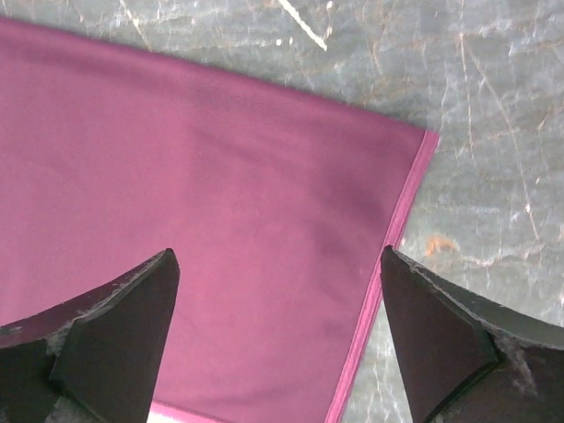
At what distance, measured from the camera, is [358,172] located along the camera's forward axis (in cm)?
23.9

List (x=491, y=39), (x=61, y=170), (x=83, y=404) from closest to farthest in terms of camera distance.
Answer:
(x=83, y=404) → (x=491, y=39) → (x=61, y=170)

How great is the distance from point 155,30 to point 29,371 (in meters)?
0.23

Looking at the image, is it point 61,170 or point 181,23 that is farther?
point 61,170

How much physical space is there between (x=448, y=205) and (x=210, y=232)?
14.8 cm

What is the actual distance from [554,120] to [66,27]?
0.972 ft

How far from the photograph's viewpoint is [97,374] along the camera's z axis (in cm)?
8.3

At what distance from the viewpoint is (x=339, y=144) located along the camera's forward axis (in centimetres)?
23.8

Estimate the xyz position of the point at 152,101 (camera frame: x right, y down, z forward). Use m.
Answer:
(-0.081, -0.069, 0.249)

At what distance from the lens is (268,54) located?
236 mm

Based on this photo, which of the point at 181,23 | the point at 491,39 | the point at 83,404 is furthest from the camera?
the point at 181,23

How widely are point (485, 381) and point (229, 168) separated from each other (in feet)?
0.66

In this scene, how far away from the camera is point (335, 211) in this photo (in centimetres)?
24.5

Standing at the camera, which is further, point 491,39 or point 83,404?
point 491,39

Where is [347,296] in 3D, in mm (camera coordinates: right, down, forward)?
(42, 54, 252)

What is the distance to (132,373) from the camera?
0.10 metres

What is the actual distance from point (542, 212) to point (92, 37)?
292 millimetres

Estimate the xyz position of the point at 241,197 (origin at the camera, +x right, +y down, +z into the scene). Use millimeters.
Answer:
(-25, -9, 252)

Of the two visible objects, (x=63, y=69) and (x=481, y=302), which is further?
(x=63, y=69)

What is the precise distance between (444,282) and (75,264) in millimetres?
252

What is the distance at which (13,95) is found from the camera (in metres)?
0.26

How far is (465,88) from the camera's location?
224 millimetres

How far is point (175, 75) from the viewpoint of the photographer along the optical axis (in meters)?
0.24
